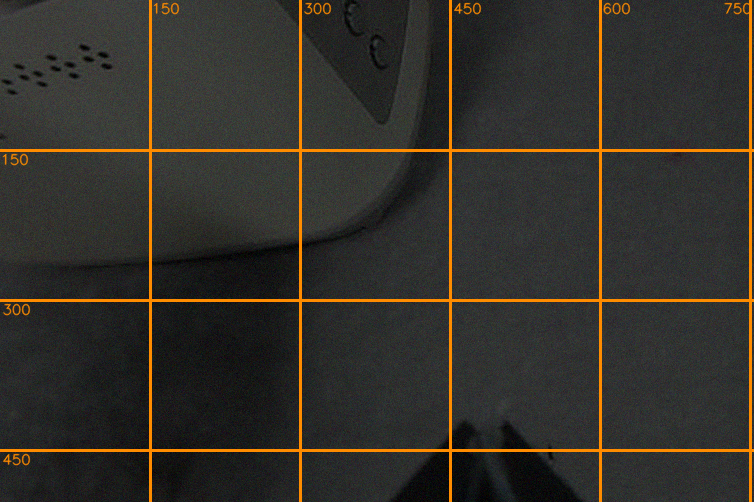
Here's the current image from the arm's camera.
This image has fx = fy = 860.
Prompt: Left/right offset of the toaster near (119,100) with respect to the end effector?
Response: left 12.5 cm

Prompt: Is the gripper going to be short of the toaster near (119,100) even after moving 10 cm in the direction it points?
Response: yes

